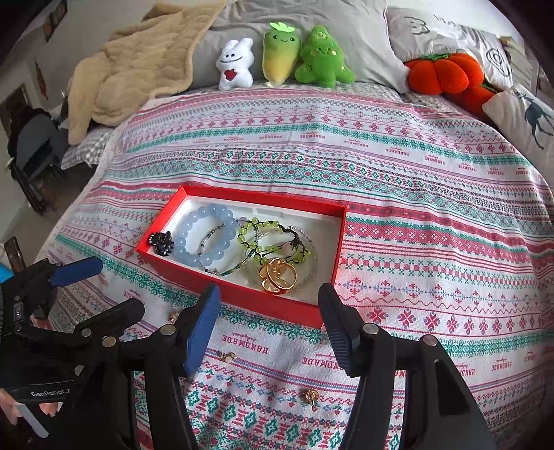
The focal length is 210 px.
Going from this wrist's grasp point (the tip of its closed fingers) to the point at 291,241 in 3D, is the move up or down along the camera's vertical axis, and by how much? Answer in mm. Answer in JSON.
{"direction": "up", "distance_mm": 30}

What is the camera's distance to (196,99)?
17.14 inches

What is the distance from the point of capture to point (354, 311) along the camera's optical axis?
0.086m

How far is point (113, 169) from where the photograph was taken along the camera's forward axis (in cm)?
39.6

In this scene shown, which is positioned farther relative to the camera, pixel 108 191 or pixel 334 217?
pixel 108 191

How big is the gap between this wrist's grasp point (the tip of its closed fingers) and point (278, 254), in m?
0.048

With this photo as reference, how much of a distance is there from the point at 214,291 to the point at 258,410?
0.117 meters

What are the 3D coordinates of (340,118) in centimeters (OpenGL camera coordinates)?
(12.5, 20.6, -32.6)

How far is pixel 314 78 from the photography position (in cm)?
47.1

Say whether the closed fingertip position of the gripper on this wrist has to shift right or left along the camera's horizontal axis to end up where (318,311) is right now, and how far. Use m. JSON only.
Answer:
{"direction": "right", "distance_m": 0.031}

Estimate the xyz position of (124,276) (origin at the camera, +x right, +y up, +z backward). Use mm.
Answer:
(-177, -51, -209)

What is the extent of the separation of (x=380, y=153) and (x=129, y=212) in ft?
1.327

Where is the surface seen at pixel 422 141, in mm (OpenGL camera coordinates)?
(260, 159, -272)

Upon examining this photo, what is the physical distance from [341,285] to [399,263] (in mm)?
66

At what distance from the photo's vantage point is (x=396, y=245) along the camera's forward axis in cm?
20.2

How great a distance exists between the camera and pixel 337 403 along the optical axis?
12.4cm

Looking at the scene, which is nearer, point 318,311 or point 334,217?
point 318,311

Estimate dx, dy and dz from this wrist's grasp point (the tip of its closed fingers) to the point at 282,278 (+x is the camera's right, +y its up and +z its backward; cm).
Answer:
(0.8, 0.3, -3.1)

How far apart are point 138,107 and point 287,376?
981mm

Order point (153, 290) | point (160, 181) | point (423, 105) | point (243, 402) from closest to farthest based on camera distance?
point (243, 402), point (153, 290), point (160, 181), point (423, 105)

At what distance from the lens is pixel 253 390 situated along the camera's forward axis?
14.2 centimetres

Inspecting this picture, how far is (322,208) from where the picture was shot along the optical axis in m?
0.184

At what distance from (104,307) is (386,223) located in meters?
0.360

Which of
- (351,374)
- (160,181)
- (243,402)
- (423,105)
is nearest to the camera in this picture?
(351,374)

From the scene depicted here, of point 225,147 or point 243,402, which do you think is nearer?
point 243,402

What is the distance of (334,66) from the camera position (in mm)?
426

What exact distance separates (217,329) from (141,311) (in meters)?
0.075
